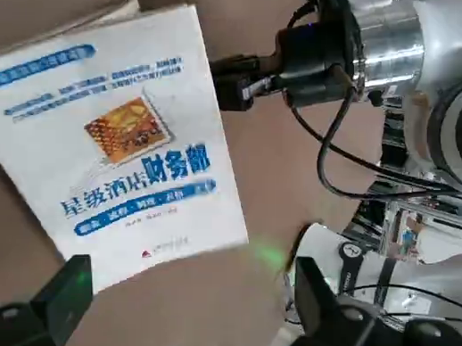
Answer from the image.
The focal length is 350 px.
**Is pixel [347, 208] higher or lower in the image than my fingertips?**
higher

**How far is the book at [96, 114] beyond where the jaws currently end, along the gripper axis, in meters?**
around 0.102 m

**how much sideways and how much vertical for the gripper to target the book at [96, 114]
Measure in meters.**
0.078 m to the left, 0.063 m up

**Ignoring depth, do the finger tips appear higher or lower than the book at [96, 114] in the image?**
lower

